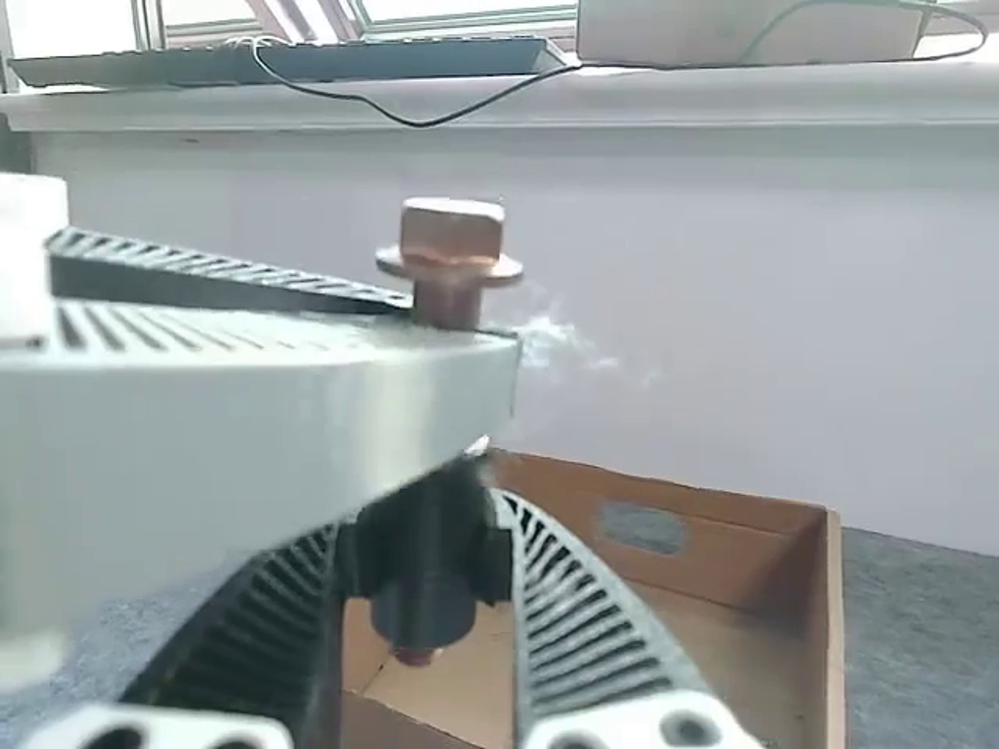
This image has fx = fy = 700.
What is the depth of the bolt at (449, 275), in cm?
9.3
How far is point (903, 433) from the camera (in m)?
0.424
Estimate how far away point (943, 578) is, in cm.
39.7
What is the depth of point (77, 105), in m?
0.602
